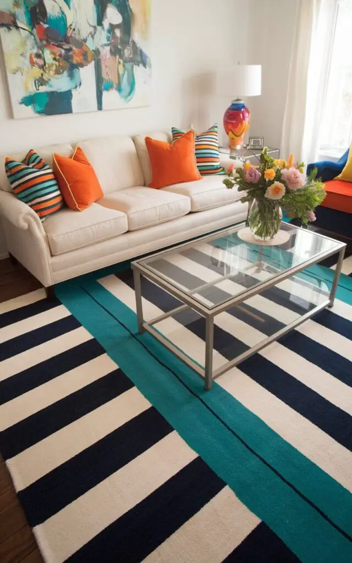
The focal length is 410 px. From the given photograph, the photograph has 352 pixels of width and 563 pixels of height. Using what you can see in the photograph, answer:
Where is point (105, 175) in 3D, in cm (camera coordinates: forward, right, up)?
(336, -58, 87)

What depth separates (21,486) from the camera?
1604mm

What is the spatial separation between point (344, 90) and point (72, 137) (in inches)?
108

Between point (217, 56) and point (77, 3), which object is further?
point (217, 56)

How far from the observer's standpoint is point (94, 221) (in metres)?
2.79

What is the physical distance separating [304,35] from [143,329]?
11.2 ft

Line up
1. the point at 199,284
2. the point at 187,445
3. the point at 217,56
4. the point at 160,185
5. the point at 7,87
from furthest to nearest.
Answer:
1. the point at 217,56
2. the point at 160,185
3. the point at 7,87
4. the point at 199,284
5. the point at 187,445

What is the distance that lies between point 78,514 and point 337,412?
1.20 meters

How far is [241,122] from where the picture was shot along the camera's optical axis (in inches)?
162

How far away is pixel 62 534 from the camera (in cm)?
144

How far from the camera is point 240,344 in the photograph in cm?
232

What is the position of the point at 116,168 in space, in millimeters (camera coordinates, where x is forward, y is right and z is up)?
(3422, -496, 949)

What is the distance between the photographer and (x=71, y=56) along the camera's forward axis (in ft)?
10.4

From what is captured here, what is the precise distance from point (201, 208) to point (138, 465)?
221 cm

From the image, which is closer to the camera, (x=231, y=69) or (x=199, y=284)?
(x=199, y=284)

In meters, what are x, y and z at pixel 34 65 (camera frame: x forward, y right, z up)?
(3.01, -1.04, 1.60)

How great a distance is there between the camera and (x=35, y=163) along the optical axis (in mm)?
2898

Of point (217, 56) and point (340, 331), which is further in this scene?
point (217, 56)

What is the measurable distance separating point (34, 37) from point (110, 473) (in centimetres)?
295

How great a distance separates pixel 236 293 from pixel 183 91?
9.10ft

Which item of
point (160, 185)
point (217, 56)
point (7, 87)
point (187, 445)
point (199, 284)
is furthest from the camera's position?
point (217, 56)

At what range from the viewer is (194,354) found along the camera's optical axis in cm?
225

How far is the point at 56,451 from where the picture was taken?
5.72ft
